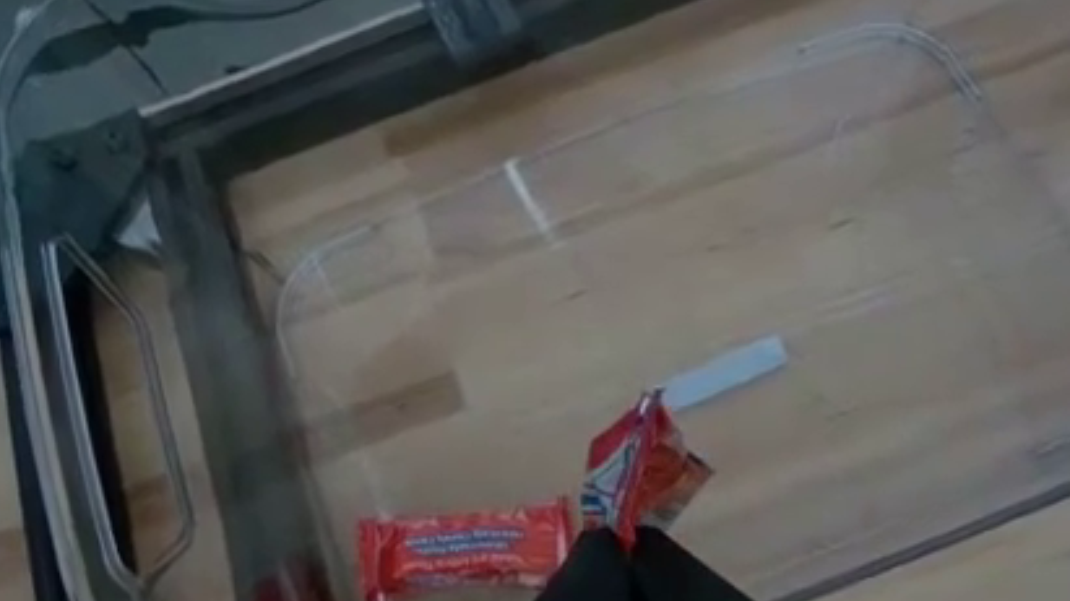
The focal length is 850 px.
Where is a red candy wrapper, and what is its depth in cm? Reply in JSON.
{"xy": [488, 547], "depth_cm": 22.0}
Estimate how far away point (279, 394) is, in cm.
25.5
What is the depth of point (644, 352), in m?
0.246
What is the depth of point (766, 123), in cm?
26.0
